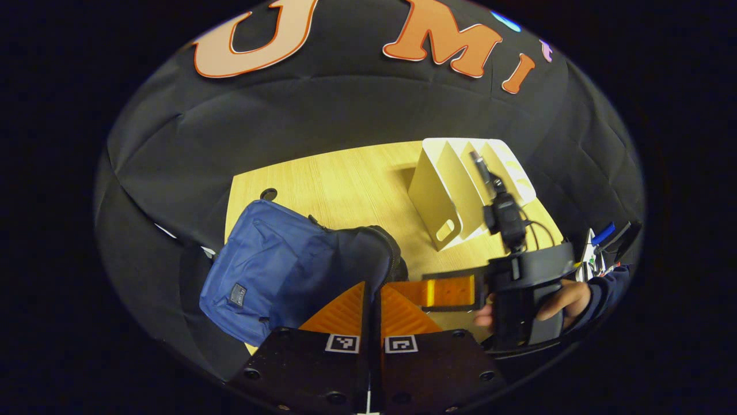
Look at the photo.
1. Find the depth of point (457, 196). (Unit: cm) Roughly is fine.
43 cm
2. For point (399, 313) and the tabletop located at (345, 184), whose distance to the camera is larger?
the tabletop located at (345, 184)
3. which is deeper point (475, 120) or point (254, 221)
point (475, 120)
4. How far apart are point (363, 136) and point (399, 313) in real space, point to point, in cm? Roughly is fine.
60 cm
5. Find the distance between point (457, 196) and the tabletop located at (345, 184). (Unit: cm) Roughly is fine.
32 cm
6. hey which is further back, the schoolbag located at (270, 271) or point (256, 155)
point (256, 155)
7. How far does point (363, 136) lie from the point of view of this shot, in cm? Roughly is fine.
58 cm
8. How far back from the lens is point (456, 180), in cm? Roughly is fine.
42 cm
